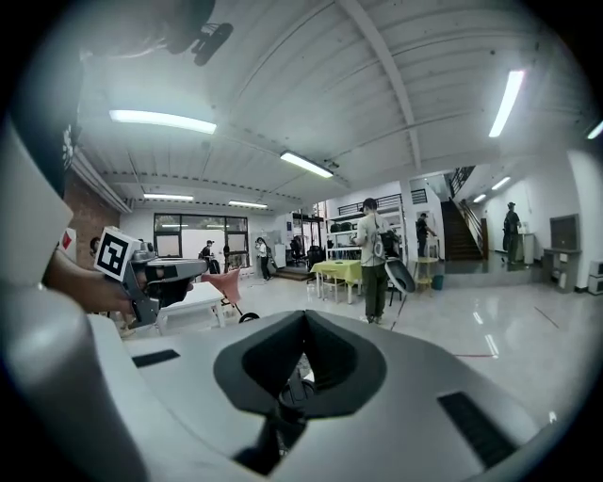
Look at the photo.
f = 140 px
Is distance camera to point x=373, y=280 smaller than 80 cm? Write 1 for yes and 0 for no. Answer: 0
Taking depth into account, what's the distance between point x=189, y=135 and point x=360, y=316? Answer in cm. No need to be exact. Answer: 378 cm.
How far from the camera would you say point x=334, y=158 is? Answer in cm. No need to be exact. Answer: 264 cm.
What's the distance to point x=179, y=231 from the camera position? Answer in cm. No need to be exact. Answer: 418 cm.
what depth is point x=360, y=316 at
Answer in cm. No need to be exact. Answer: 197 cm.
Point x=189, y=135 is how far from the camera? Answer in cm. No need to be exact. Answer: 147 cm.
